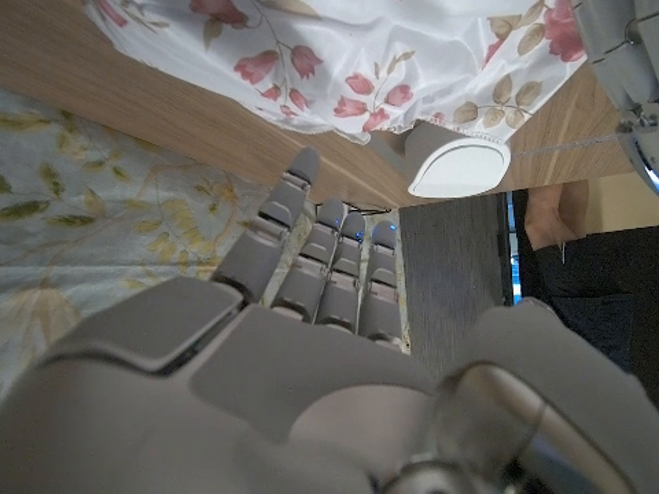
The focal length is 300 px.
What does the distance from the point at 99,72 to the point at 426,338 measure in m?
2.001

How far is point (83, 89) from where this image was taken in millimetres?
340

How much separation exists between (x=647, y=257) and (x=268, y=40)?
6.686 ft

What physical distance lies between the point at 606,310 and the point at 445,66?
1788 millimetres

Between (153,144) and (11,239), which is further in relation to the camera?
(153,144)

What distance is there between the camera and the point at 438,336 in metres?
1.930

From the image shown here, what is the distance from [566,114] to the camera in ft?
1.194

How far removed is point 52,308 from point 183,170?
8.49 inches

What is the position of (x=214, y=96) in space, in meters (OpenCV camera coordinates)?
(-0.119, -0.147, 0.347)

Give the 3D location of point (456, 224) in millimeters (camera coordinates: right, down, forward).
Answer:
(830, -135, 1902)

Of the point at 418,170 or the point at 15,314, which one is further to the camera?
the point at 418,170

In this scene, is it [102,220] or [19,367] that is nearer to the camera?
[19,367]

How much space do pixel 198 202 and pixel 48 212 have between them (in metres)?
0.159

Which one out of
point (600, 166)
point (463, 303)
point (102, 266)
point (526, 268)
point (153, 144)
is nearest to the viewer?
point (102, 266)

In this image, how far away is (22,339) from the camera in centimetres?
31.4

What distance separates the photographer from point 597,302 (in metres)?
1.380

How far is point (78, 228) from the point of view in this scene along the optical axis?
1.187ft

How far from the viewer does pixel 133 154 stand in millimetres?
418

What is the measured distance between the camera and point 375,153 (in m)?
0.480

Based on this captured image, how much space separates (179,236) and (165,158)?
102 mm

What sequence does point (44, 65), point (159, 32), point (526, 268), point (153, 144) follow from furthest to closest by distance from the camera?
1. point (526, 268)
2. point (153, 144)
3. point (44, 65)
4. point (159, 32)

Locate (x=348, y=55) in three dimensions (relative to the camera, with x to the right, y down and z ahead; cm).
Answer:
(1.3, -11.6, 20.4)

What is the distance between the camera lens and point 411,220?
2.044m
